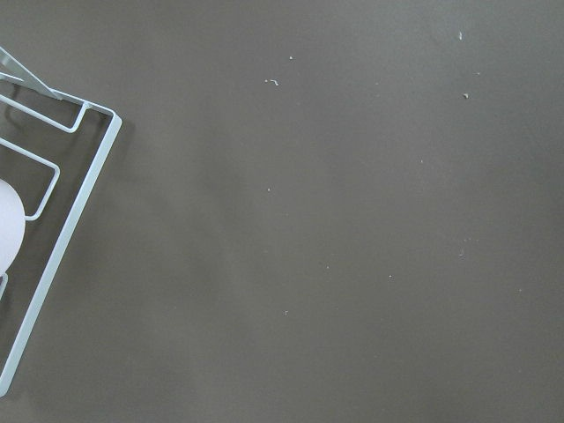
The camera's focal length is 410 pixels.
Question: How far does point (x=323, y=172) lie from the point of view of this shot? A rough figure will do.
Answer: ~33 centimeters.

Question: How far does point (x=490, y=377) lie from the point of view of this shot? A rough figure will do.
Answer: ~30 centimeters.

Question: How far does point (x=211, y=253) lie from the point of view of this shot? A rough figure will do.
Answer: ~32 centimeters.

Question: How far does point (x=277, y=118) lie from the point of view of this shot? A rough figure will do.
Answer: ~34 centimeters.

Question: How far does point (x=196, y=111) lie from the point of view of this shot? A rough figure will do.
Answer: ~34 centimeters.

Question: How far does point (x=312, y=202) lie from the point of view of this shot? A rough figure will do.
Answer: ~33 centimeters.

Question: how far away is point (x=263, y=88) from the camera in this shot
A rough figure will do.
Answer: ~34 centimeters.

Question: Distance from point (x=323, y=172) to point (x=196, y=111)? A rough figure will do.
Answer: ~12 centimeters.

